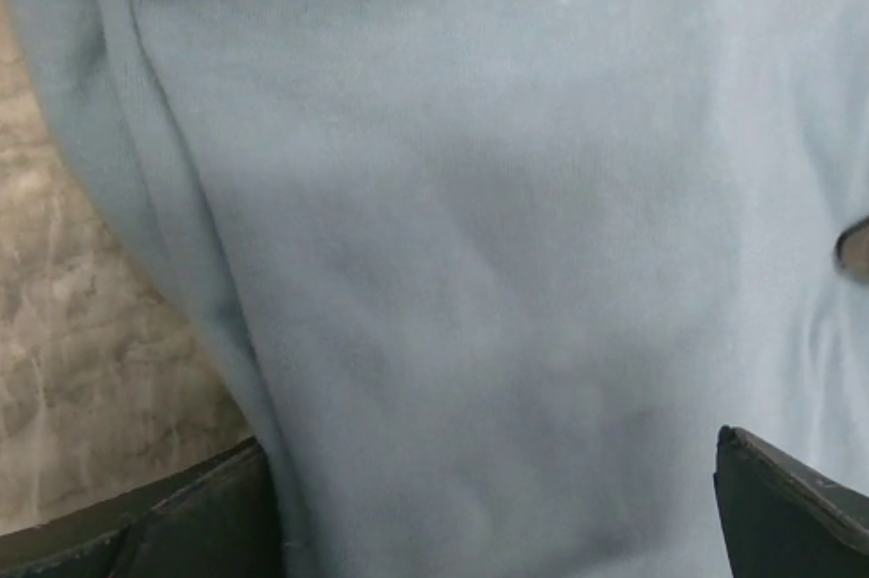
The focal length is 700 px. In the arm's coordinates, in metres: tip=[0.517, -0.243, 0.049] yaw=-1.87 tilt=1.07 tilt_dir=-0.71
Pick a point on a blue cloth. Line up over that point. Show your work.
Blue cloth: at (489, 198)
Where the gripper would land: (456, 433)
Error right in the picture ≈ 0.007 m
Error up in the picture ≈ 0.059 m
Picture right, in the arm's axes = (cos(yaw), sin(yaw)) = (cos(-1.87), sin(-1.87)) = (-0.295, -0.956)
Picture up, in the arm's axes = (-sin(yaw), cos(yaw)) = (0.956, -0.295)
Move = error right × picture right + error up × picture up = 0.007 × (-0.295, -0.956) + 0.059 × (0.956, -0.295) = (0.054, -0.024) m
New position = tip + move = (0.517, -0.243) + (0.054, -0.024) = (0.571, -0.267) m
Length of the move = √(0.054² + (-0.024)²) = 0.059 m
Lined up to begin with (within 0.02 m)? 0.059 ≥ 0.02, so no
